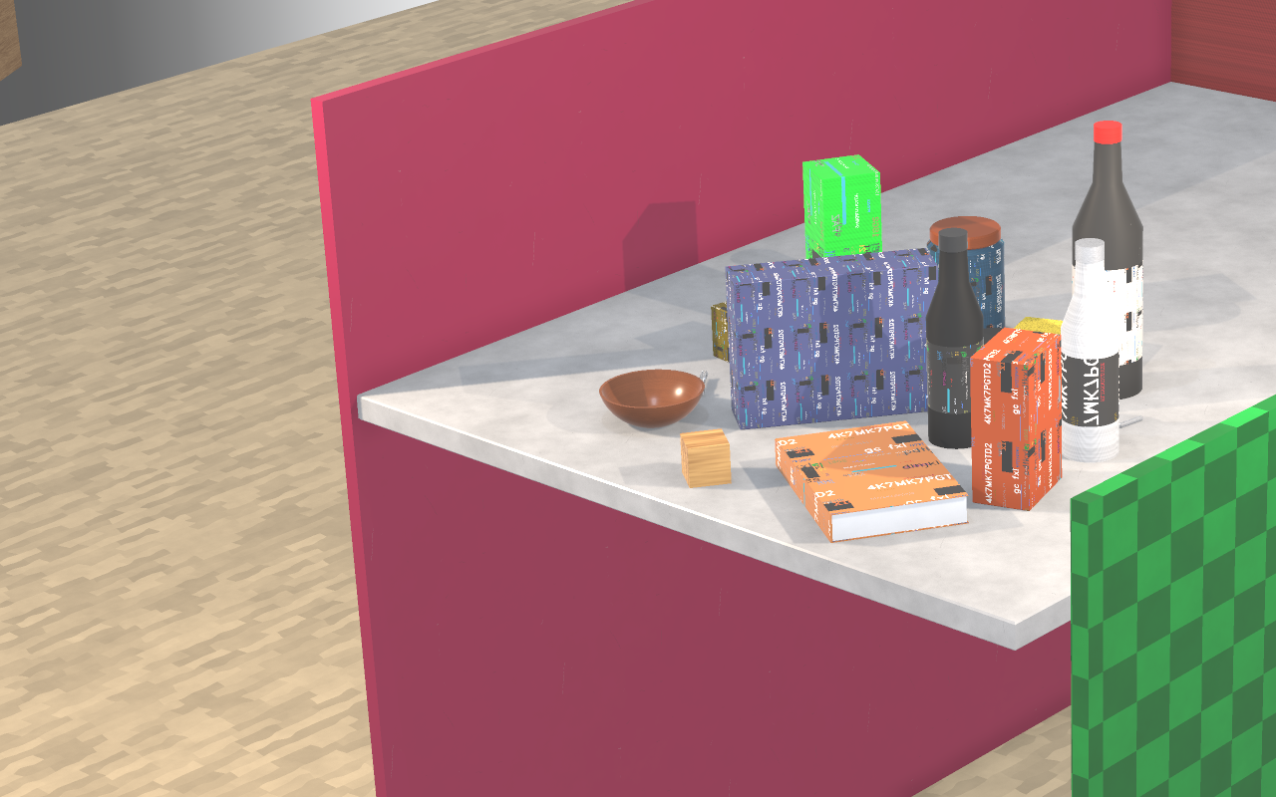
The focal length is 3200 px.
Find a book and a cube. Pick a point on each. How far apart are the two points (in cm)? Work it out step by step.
Book: pixel (870, 481), depth ~ 323.3 cm
Cube: pixel (706, 458), depth ~ 331.1 cm
Offset in the image plane ~ 16.6 cm
Depth offset = 331.1 - 323.3 = 7.8 cm
Distance = sqrt(offset in the image plane**2 + depth offset**2) = sqrt(16.6**2 + 7.8**2) = 18.3 cm
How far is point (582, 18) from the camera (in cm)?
375.5
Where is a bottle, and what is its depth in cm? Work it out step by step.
Pixel: (952, 344)
Opposite edges: (955, 228), (955, 448)
Apparent span = 448 - 228 = 220 px
Actual span ~ 23.8 cm
Depth = focal length * actual span / apparent span = 3200 * 23.8 / 220 = 346.2 cm
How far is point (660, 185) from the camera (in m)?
3.896
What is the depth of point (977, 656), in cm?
458.9
